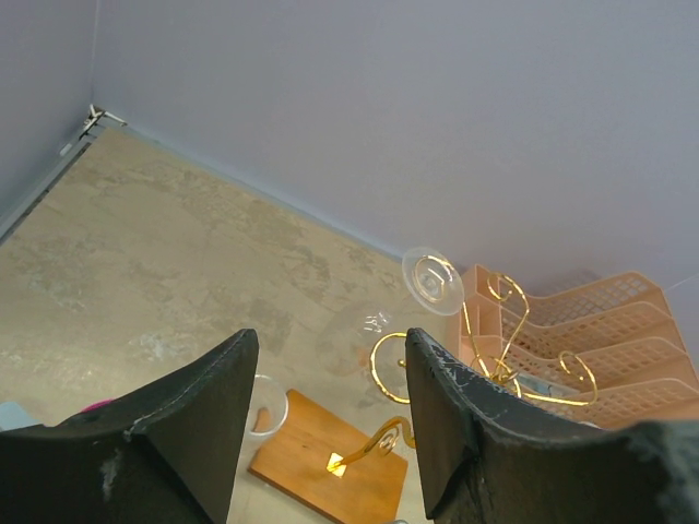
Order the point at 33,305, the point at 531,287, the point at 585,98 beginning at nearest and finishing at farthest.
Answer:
the point at 33,305 < the point at 585,98 < the point at 531,287

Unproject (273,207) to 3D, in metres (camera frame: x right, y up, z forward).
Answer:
(-0.155, 0.110, 0.810)

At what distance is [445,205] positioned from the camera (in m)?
0.826

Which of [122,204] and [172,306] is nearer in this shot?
[172,306]

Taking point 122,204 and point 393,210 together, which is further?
point 393,210

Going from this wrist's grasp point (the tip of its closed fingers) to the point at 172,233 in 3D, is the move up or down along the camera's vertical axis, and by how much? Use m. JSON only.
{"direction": "up", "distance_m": 0.076}

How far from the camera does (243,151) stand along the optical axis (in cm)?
77.3

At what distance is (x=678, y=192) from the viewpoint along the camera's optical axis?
0.753 m

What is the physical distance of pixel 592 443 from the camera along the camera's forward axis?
0.138 ft

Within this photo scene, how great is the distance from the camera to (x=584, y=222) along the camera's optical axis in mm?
822

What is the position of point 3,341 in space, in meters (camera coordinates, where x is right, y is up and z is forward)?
(-0.400, -0.086, 0.478)

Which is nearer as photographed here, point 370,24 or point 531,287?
point 370,24

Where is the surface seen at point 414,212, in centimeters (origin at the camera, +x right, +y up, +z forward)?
(11.8, 10.6, 84.5)

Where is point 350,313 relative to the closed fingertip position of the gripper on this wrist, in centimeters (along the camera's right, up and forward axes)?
(-0.1, -6.1, 61.3)

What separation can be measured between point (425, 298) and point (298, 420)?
317mm

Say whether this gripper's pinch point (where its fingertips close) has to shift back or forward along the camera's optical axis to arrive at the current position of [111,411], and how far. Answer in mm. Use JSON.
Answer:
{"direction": "back", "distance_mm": 71}

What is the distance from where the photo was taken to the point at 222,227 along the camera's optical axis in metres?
0.722

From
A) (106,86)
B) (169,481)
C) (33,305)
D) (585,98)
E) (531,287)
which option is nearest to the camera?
(169,481)

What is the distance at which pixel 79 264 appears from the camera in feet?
1.857

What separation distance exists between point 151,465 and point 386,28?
0.651 metres

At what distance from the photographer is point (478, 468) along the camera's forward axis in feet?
0.226

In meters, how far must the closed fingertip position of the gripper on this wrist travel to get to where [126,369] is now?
0.480

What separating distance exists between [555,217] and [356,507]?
625mm

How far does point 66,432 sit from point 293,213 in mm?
782

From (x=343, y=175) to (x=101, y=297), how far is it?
1.464ft

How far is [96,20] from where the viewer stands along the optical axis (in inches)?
24.43

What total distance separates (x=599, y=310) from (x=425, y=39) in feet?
2.197
